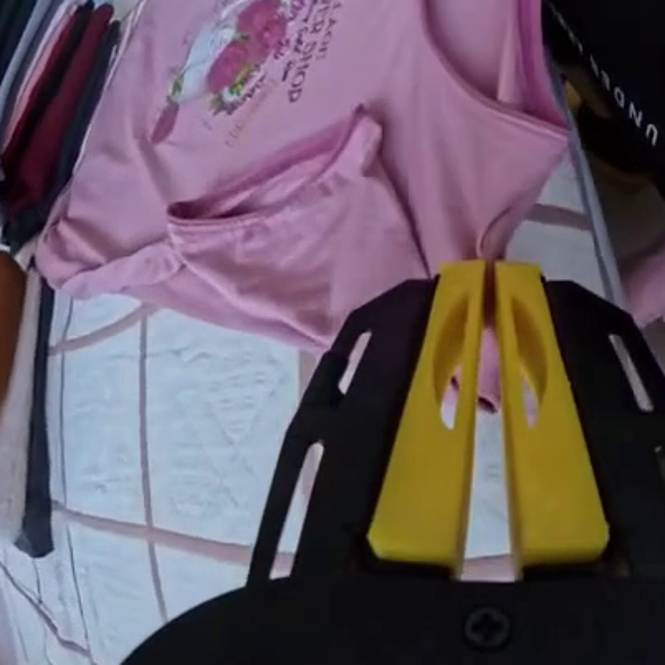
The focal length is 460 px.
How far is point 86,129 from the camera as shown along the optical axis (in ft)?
2.123

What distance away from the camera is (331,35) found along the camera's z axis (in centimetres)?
32.1

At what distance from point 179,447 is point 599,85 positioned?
1.430 feet

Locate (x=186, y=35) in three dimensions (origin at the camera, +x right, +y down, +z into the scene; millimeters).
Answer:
(-194, -336, 480)

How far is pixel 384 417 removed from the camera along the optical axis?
0.273ft

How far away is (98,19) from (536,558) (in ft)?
2.917

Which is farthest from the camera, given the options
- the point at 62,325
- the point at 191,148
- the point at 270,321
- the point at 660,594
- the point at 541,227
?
the point at 62,325

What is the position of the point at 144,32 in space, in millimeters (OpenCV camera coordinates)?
(-298, -409, 572)

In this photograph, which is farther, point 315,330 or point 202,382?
point 202,382

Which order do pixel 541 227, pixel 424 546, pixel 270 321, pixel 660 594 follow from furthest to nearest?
pixel 270 321
pixel 541 227
pixel 424 546
pixel 660 594

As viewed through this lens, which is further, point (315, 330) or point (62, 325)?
point (62, 325)

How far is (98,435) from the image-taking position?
479mm

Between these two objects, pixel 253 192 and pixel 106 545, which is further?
pixel 106 545

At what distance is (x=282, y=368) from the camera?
30.4 centimetres

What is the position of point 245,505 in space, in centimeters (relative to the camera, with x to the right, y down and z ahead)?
(-6.3, 11.8, 31.5)

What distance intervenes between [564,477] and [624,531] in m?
0.013

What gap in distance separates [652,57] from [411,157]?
178 millimetres

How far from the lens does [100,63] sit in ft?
2.118

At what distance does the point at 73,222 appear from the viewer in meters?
0.555

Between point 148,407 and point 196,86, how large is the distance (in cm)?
30.7

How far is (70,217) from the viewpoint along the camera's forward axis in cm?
56.4

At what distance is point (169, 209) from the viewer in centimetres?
34.6

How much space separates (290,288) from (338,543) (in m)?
0.233
